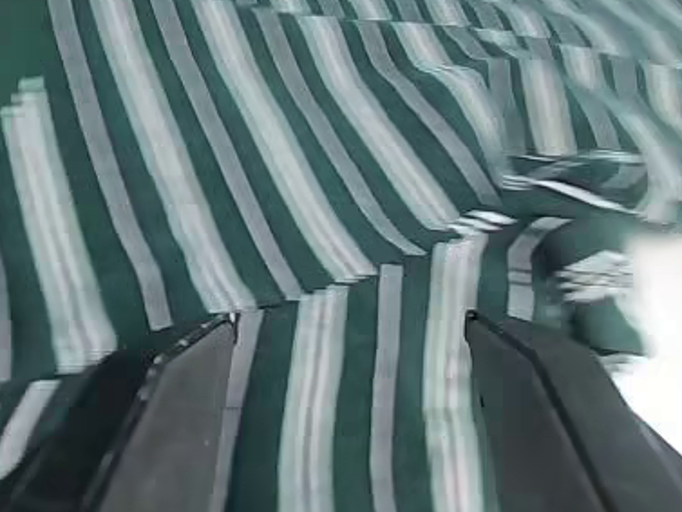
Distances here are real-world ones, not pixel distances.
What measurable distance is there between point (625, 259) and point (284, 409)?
10.3 cm

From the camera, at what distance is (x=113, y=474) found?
5.6cm

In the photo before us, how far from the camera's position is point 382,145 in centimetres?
20.8

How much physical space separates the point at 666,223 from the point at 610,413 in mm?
174

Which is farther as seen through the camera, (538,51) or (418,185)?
(538,51)

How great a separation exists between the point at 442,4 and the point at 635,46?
3.91 inches

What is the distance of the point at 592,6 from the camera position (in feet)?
1.027

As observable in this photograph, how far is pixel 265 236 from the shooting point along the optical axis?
0.171m

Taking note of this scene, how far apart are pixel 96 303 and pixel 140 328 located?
1.4cm

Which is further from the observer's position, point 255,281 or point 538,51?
point 538,51

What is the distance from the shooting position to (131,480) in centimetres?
5.8

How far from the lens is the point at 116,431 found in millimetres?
60

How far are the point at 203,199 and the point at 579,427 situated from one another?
0.463 feet

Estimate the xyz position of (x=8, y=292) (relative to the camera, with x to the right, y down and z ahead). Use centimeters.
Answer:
(-8.7, 1.0, 14.2)

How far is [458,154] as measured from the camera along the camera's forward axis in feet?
0.685

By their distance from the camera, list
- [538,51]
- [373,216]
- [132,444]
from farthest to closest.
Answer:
[538,51], [373,216], [132,444]

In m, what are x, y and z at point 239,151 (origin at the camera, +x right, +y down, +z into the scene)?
(-0.035, -0.036, 0.195)

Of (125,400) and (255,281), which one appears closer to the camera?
(125,400)

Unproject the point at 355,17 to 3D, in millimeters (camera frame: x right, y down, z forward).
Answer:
(6, -107, 264)

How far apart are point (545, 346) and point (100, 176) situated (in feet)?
0.488

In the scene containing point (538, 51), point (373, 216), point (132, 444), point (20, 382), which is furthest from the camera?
point (538, 51)

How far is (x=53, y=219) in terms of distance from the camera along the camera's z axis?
16.0 centimetres

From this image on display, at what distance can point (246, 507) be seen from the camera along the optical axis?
0.116 m
